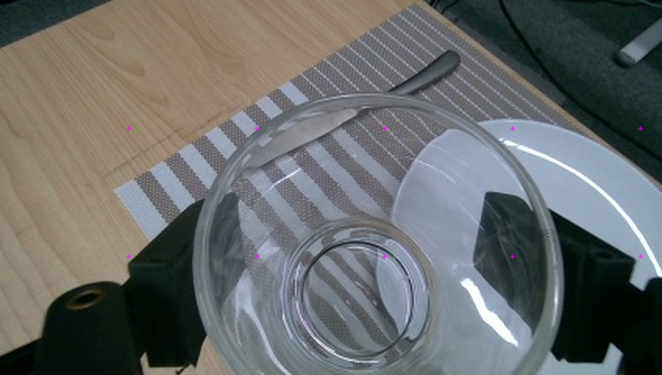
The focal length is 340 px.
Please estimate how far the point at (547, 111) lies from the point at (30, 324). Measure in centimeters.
38.9

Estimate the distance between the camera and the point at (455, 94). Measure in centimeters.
27.9

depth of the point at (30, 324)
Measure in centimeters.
19.4

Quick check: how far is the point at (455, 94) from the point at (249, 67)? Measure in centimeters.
17.1

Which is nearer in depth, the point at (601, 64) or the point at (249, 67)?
point at (249, 67)

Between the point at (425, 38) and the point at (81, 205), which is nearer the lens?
point at (81, 205)

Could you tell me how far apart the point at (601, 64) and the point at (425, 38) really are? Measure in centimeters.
130.1

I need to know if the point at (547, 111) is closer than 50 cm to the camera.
Yes

